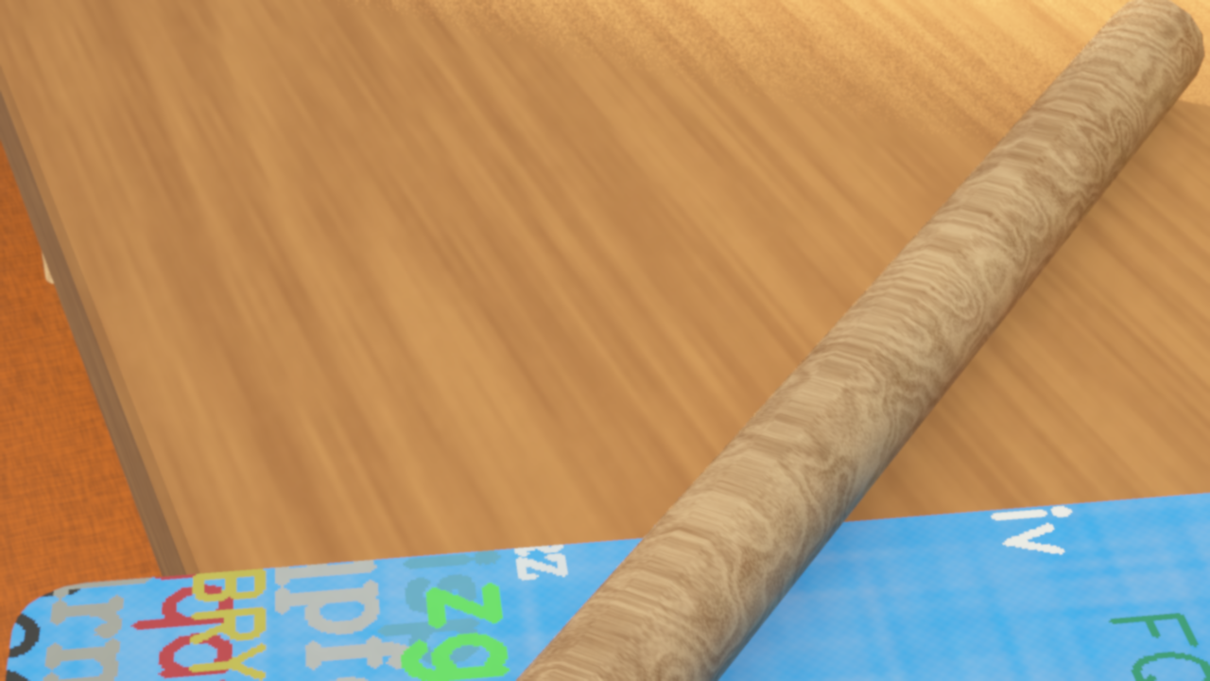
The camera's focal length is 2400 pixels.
What is the depth value of the surface at (757, 604)? Answer in inches.

15.7

What is the depth value of the surface at (978, 139)? Answer in inches.

22.5

What is the depth value of the surface at (561, 589)? Answer in inches.

16.8

What is the depth value of the surface at (924, 376)? Answer in inches.

17.7

What is the depth value of the surface at (1090, 116)? Answer in inches.

20.7

What is the depth value of the surface at (24, 288)? Answer in inches.

79.4

Find the distance between the surface at (1125, 158) and the camera. Answer in inches.

21.1

